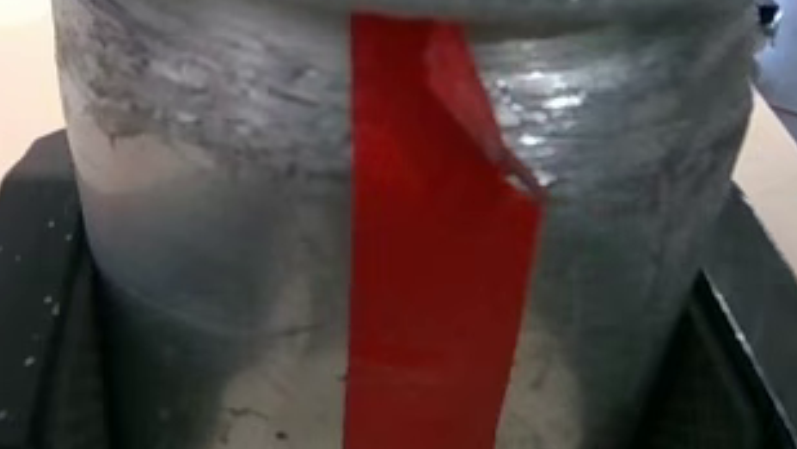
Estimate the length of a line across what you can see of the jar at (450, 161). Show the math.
Physical span: about 4.0 cm
Opposite edges: (76, 161), (731, 161)
Span in the image = 731 - 76 = 655 px
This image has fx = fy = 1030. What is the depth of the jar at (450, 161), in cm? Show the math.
Distance = focal length * physical span / span in the image = 1030 * 4.0 / 655 = 6.3 cm
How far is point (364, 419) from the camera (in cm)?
6.1
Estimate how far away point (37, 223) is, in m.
0.07
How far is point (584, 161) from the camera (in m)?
0.06
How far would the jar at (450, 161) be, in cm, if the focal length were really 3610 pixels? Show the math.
Distance = focal length * physical span / span in the image = 3610 * 4.0 / 655 = 22.0 cm
